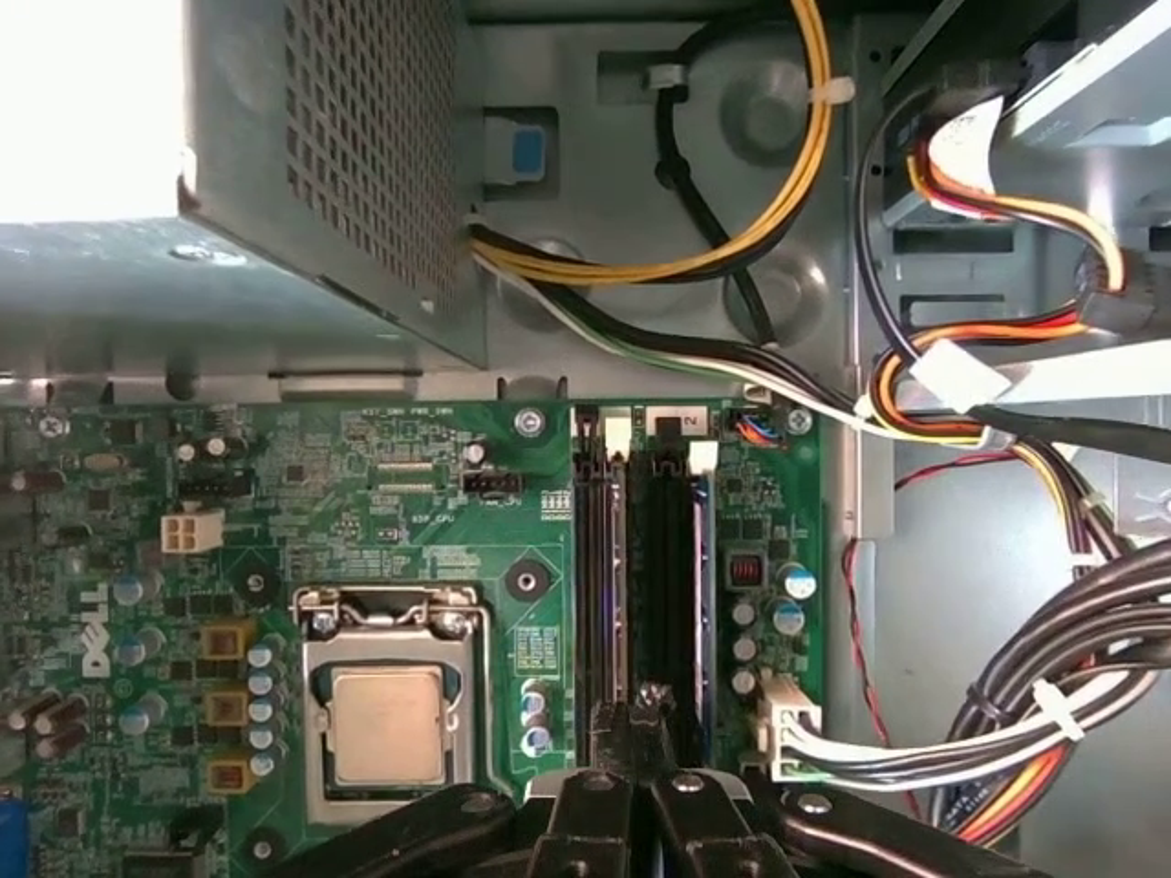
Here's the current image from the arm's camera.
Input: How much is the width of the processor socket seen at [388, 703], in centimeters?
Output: 3 cm
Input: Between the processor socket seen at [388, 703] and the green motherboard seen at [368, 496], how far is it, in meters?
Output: 0.06 m
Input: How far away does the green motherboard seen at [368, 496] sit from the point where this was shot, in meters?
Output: 0.20 m
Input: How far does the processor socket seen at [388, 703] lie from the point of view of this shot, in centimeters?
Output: 19 cm
